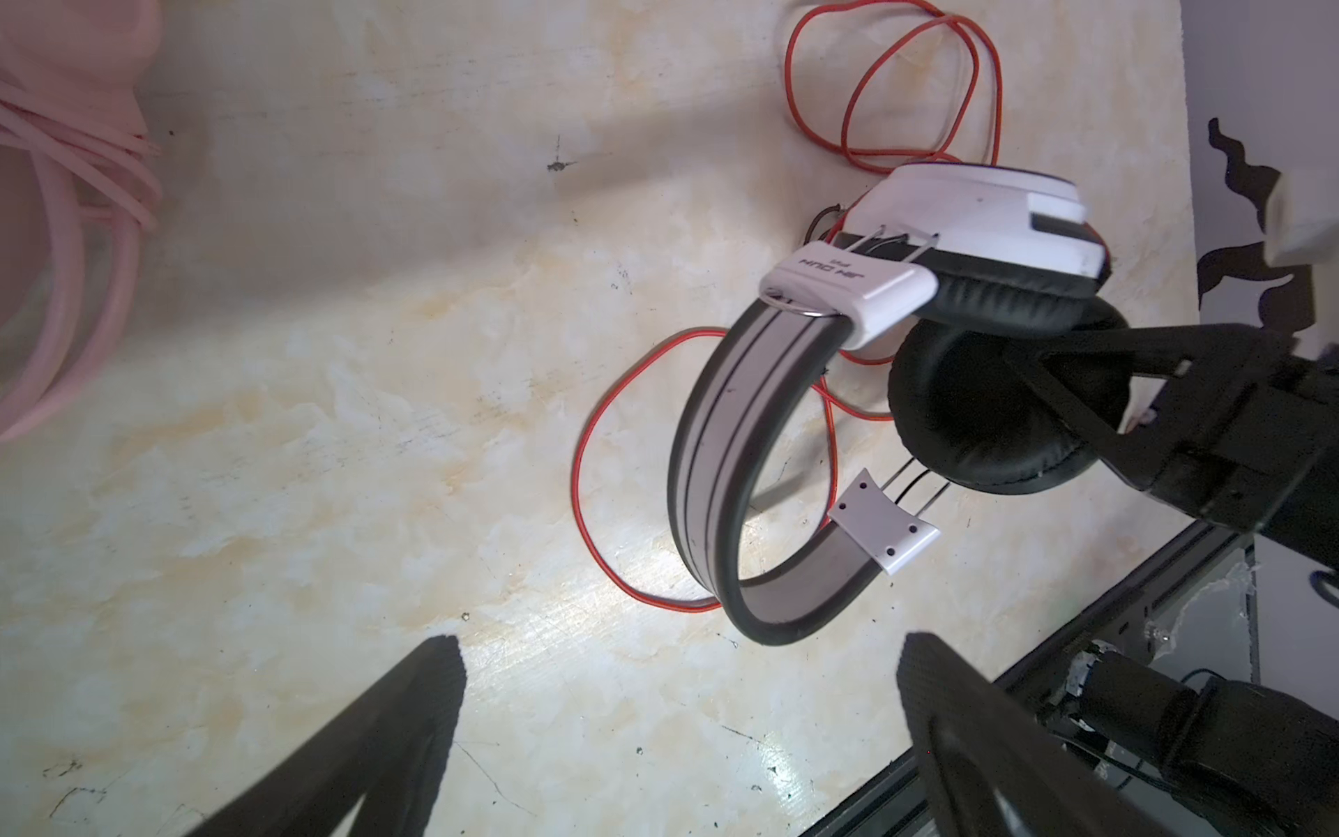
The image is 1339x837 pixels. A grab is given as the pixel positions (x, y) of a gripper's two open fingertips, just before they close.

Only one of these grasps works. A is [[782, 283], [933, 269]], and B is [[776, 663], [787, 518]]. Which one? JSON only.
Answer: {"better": "B", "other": "too_narrow"}

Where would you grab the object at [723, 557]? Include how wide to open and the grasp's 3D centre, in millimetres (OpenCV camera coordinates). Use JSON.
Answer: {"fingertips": [[835, 219], [840, 359]], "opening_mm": 46, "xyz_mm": [58, -36, 169]}

